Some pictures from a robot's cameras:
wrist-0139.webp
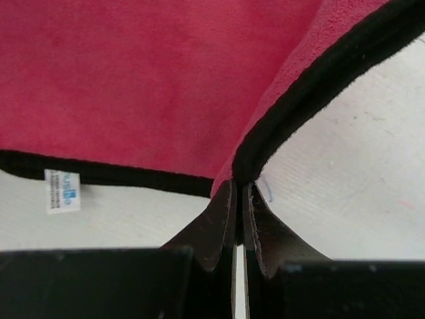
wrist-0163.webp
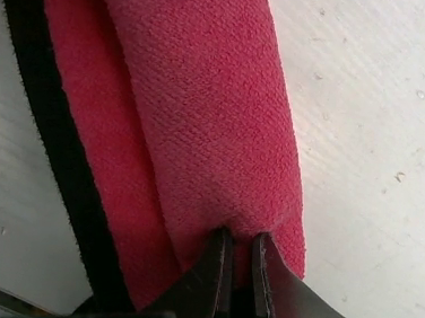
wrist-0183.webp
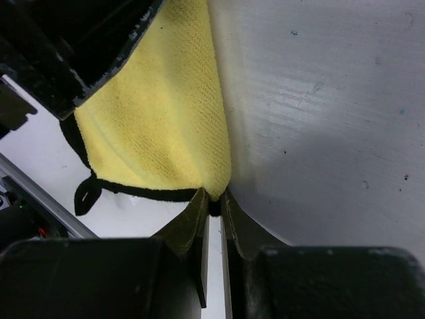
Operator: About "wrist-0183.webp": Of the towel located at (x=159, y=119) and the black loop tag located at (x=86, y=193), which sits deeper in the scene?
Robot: The black loop tag.
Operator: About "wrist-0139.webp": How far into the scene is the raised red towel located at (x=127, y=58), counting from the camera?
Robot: About 22.2 cm.
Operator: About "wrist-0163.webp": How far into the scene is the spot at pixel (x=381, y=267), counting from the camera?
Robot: About 18.6 cm.
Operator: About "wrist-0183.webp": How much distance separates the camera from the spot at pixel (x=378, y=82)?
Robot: About 8.7 cm.
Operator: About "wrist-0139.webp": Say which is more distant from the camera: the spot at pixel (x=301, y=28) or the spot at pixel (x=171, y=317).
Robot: The spot at pixel (x=301, y=28).
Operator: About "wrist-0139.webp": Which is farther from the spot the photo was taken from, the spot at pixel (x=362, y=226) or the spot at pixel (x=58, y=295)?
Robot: The spot at pixel (x=362, y=226).
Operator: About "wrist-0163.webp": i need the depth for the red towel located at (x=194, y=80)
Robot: About 11.9 cm.
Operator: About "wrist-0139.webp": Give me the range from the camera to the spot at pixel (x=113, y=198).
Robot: About 25.9 cm.
